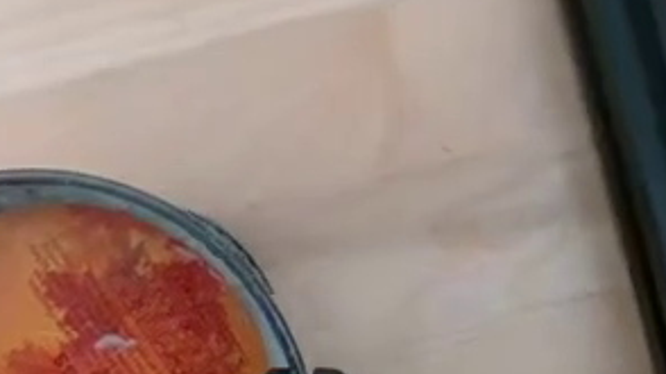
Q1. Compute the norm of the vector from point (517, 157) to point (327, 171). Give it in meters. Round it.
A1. 0.05 m.

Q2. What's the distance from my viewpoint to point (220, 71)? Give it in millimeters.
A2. 216 mm.

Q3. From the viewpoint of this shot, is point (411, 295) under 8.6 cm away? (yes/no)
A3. No.

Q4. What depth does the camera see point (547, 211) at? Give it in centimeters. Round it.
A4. 22 cm.

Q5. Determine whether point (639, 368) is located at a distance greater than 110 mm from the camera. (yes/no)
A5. Yes.

